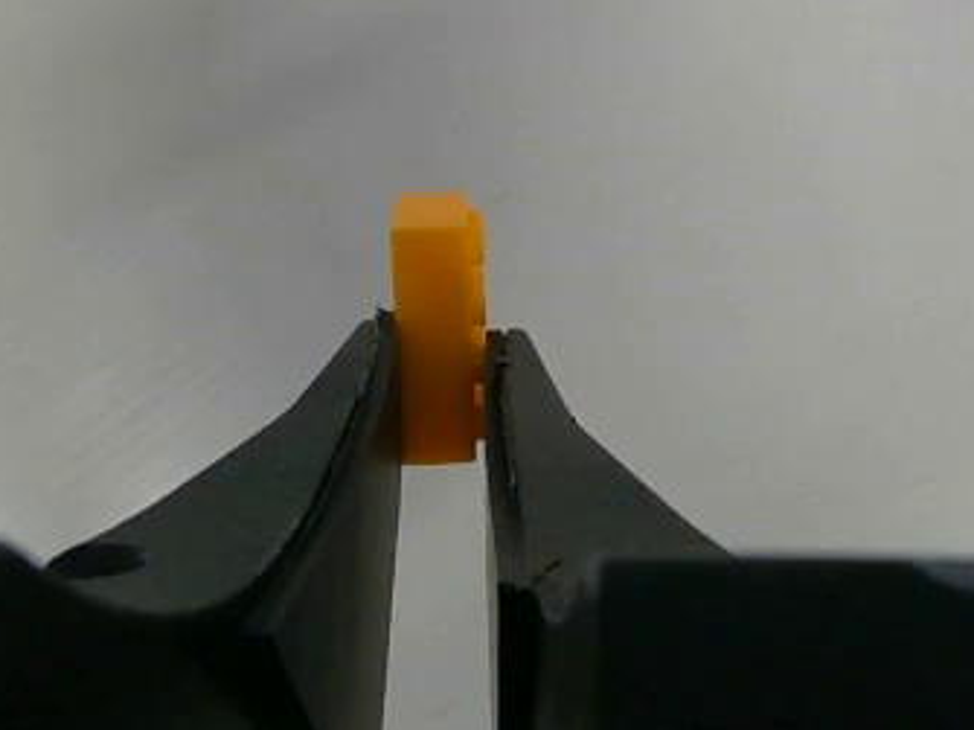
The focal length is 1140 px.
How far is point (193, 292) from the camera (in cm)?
27.5
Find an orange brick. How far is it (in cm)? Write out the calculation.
Pixel: (434, 321)
Endpoints: (439, 193), (439, 463)
Span in pixels = 463 - 193 = 270 px
Physical span ≈ 3.4 cm
Distance = focal length · physical span / span in pixels = 1140 · 3.4 / 270 = 14.4 cm
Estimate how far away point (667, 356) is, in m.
0.331
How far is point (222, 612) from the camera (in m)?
0.059
